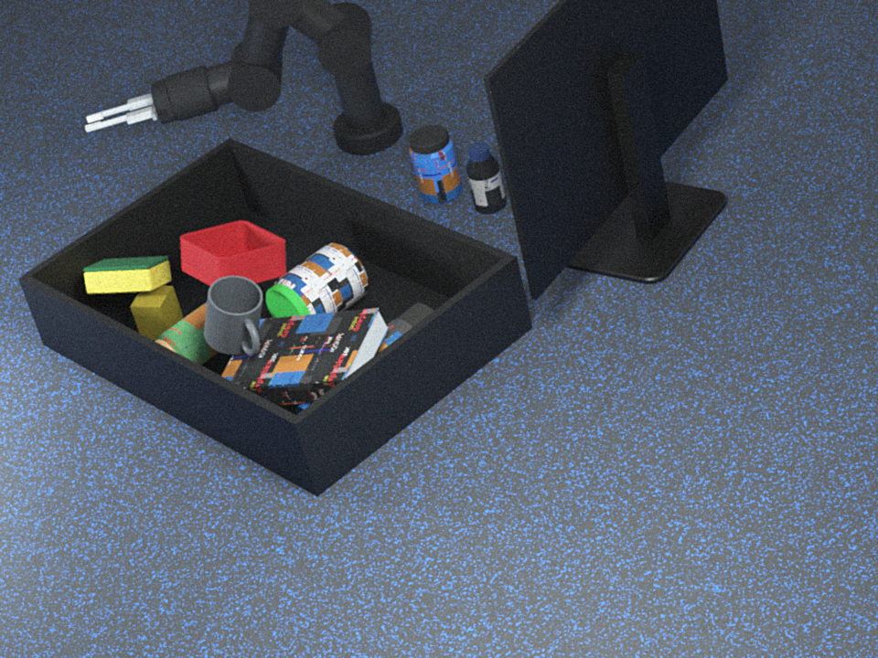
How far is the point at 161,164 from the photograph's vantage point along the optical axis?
359.4 centimetres

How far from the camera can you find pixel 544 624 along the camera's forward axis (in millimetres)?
2601

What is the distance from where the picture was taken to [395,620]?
8.712 ft

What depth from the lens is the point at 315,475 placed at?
9.346ft

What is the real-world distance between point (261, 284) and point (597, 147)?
555mm

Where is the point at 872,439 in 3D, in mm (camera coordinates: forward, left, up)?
(2742, -523, -133)

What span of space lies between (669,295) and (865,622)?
68.0 cm

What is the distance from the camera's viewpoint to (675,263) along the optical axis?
3.094 metres

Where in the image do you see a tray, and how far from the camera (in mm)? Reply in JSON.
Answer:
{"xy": [233, 253], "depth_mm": 3189}

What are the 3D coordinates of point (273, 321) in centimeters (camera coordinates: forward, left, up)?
(304.9, 22.3, 1.0)

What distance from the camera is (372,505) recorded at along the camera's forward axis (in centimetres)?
282.9

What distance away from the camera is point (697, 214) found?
3.173 m

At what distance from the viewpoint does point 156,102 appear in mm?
3465

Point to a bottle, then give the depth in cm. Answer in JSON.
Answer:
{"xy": [485, 180], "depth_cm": 326.0}

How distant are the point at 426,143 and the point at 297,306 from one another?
0.357 metres

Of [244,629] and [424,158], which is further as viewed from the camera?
[424,158]

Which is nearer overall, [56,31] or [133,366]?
[133,366]

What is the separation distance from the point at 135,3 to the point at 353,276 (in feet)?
3.760

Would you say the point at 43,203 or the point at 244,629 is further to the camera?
the point at 43,203
